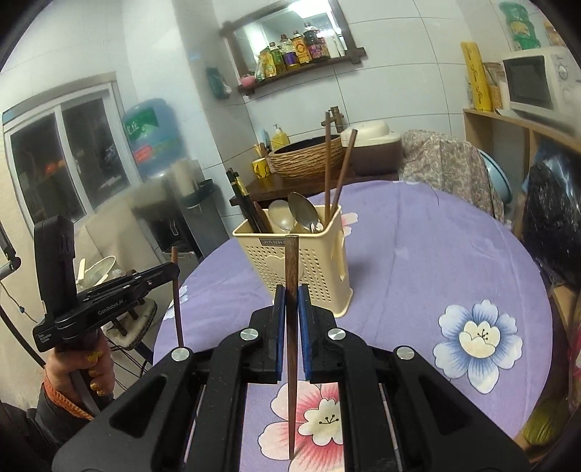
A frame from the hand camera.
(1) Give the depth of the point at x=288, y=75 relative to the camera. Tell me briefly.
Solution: 40.2 inches or so.
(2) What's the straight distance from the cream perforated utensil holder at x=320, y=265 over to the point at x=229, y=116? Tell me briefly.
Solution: I get 45.5 inches.
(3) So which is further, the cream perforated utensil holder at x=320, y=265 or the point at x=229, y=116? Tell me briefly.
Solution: That's the point at x=229, y=116.
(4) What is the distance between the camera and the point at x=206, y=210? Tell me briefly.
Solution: The point at x=206, y=210 sits about 45.6 inches away.
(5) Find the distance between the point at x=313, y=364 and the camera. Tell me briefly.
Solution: Maybe 2.7 inches.
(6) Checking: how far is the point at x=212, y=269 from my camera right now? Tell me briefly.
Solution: The camera is 21.2 inches from the point at x=212, y=269.
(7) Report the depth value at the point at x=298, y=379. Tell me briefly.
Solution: Somewhere near 9.7 inches.
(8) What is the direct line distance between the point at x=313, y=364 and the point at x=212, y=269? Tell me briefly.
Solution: The distance is about 20.3 inches.
